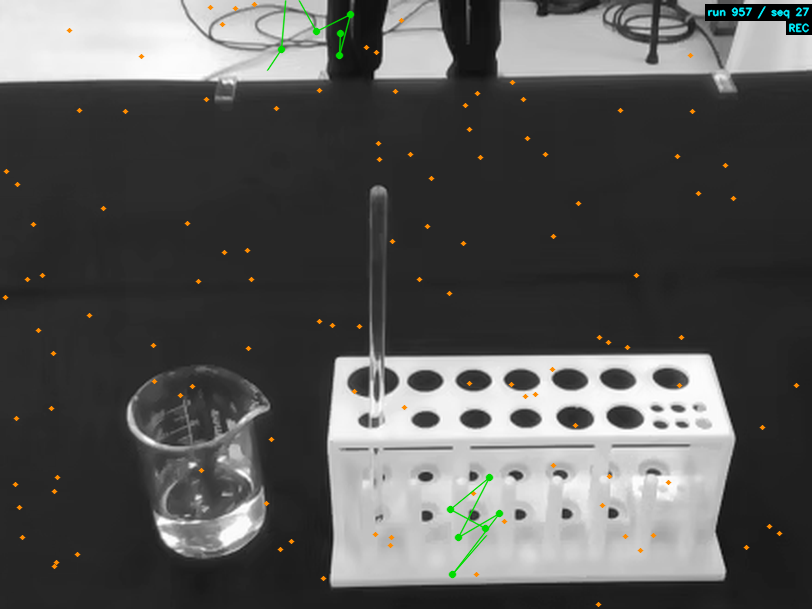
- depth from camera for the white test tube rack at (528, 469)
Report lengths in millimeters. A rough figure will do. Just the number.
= 653
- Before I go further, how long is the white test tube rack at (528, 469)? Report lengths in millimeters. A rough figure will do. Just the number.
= 227
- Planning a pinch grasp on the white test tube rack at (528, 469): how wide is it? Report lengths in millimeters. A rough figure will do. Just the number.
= 132
